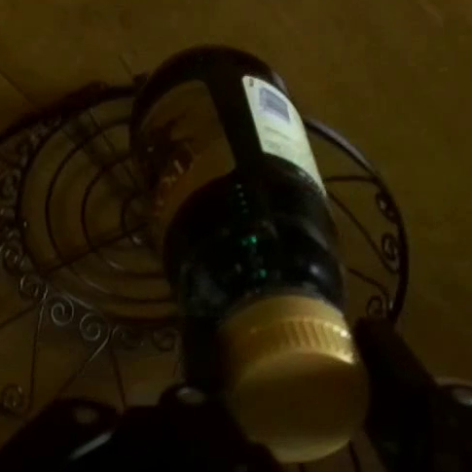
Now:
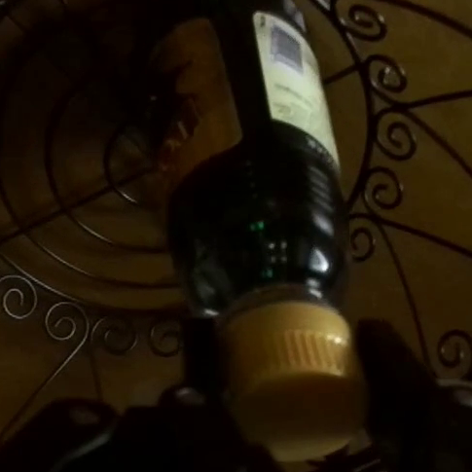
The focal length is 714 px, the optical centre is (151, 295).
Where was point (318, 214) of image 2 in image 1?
moved
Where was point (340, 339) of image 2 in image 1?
moved
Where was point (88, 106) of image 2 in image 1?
[110, 182]
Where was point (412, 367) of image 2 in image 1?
on the gripper
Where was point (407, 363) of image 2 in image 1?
on the gripper
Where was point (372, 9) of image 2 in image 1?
hidden
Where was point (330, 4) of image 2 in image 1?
hidden
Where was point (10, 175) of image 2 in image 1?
[57, 227]
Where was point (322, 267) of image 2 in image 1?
moved
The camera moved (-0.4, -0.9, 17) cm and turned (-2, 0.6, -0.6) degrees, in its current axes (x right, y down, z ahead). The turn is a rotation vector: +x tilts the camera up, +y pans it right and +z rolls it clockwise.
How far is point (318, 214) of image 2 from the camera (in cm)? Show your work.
In image 1: it moved, so can't triangulate
Estimated depth ~ 18.2 cm
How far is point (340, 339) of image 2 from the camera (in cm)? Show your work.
In image 1: it moved, so can't triangulate
Estimated depth ~ 15.8 cm
